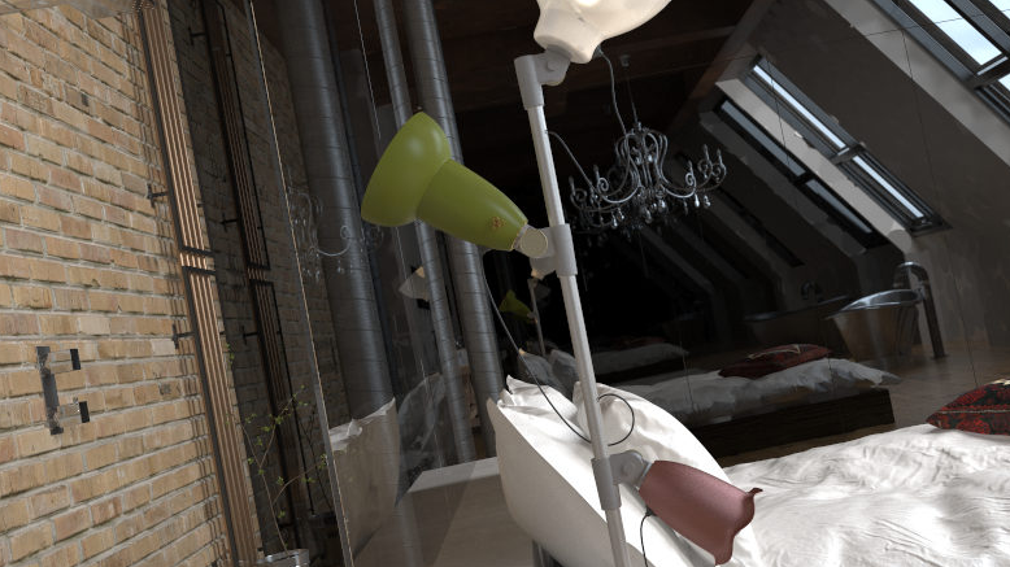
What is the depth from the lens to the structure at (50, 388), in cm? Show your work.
Edge pixels: (46, 345), (60, 434)
Real span across the line of sight: about 24.8 cm
Apparent span = sqrt((60 - 46)^2 + (434 - 345)^2) = 90 px
Focal length: about 1150 px
Depth = focal length * real span / apparent span = 1150 * 24.8 / 90 = 316.9 cm
